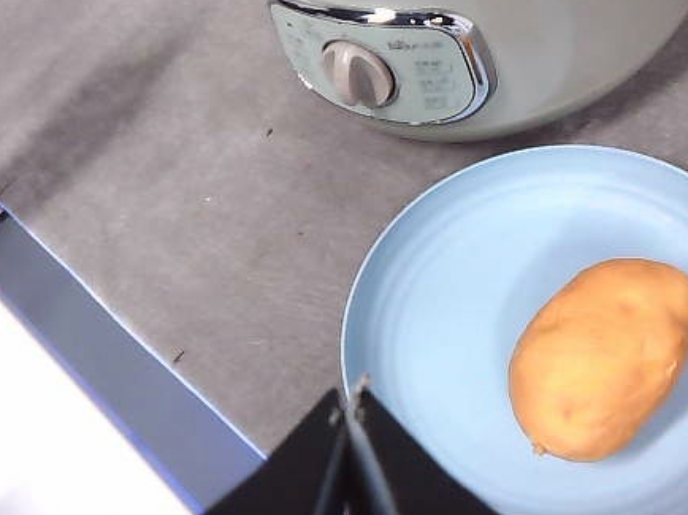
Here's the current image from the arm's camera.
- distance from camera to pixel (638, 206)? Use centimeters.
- Approximately 35.5 cm
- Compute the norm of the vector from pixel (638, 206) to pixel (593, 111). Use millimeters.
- Approximately 71 mm
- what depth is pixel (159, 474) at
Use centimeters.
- Approximately 38.2 cm
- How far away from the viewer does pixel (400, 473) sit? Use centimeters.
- Approximately 9.6 cm
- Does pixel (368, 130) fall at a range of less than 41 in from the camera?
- Yes
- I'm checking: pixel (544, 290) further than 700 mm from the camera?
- No
